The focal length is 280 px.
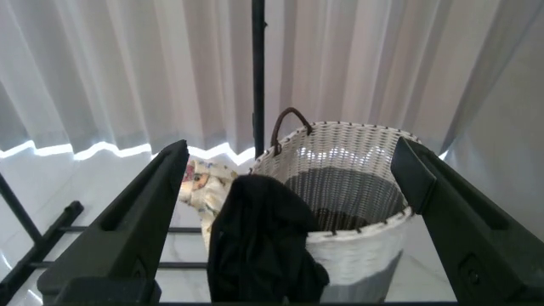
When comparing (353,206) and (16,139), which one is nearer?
(353,206)

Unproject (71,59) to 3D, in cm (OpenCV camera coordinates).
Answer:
(-75.3, -34.8, 102.5)

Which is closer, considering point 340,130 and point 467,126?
point 340,130

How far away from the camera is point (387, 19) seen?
93.7cm

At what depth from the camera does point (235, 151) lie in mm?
1184

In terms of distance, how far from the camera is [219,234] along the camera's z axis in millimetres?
389

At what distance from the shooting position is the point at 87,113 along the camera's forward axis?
1.13 metres

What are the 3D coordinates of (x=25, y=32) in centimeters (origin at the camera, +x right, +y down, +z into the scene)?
(-88.8, -43.0, 97.7)

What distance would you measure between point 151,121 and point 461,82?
4.136ft

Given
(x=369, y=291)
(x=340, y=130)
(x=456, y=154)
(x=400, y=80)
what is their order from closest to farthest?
(x=369, y=291) → (x=340, y=130) → (x=400, y=80) → (x=456, y=154)

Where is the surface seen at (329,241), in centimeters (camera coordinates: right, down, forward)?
(8.7, 13.4, 40.9)

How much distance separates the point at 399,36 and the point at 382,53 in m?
0.08

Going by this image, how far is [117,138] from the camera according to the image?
1.18 metres

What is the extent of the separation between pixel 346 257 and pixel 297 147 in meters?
0.33

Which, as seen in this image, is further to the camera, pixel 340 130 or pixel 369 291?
pixel 340 130

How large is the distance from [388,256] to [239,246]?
273 millimetres

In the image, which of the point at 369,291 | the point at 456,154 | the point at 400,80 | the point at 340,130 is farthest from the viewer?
the point at 456,154

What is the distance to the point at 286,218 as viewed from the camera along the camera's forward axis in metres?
0.41

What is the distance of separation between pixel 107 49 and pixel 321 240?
1.04 meters

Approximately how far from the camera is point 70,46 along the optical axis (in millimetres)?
1004

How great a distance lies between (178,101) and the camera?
1092mm

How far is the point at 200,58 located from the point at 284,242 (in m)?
0.84

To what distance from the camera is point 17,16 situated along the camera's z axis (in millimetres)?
949
